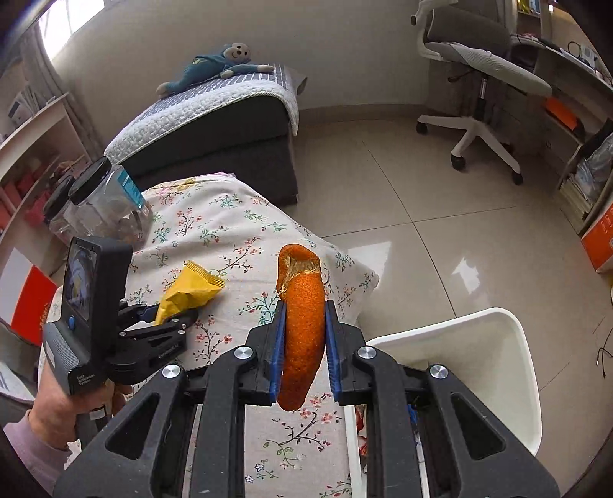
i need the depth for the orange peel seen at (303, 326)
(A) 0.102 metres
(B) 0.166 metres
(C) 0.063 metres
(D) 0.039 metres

(A) 0.102 metres

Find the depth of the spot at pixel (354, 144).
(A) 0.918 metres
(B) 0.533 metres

(A) 0.918 metres

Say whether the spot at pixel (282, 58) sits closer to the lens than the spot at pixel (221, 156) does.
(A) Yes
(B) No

(B) No

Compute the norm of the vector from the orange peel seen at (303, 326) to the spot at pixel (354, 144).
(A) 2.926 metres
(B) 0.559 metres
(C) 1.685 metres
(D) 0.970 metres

(D) 0.970 metres

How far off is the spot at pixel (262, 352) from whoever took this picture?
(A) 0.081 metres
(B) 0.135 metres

(A) 0.081 metres

